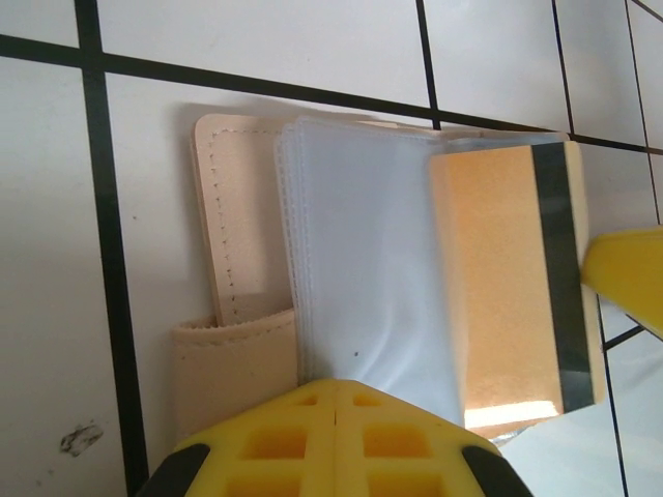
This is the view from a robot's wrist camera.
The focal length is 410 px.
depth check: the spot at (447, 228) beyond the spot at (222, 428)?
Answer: yes
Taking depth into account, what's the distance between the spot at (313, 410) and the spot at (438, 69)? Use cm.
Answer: approx. 11.8 cm
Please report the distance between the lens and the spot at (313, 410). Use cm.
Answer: approx. 7.6 cm
